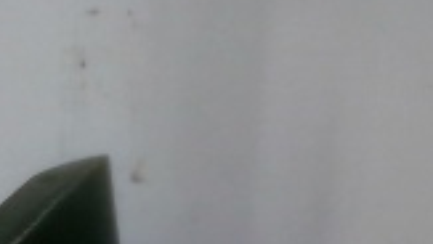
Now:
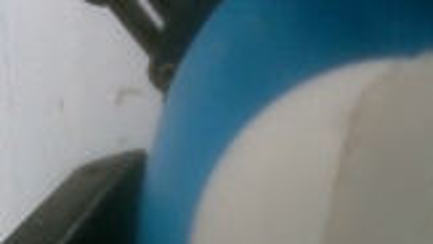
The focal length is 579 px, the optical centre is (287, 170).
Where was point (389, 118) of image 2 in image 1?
moved
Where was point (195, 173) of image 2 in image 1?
moved
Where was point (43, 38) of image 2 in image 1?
out of view
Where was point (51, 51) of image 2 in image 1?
out of view
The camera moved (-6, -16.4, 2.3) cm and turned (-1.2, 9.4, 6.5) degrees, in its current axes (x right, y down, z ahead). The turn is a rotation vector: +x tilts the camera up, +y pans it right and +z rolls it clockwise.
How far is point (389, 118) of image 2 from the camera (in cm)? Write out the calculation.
Same point in image 1: it moved, so can't triangulate
Estimated depth ≈ 6.8 cm
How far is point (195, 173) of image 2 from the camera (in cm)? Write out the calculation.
Same point in image 1: it moved, so can't triangulate
Estimated depth ≈ 8.5 cm
